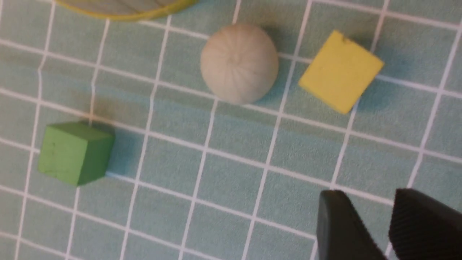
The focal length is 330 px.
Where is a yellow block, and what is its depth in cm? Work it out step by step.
Position in the image: (344, 69)
Endpoints: (322, 100), (359, 46)
Apparent size = sqrt((359 - 322)**2 + (100 - 46)**2) = 65 px
Physical size ~ 3.7 cm
Depth = focal length * physical size / apparent size = 330 * 3.7 / 65 = 18.8 cm
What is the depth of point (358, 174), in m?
0.229
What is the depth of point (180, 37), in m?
0.244
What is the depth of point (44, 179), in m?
0.278
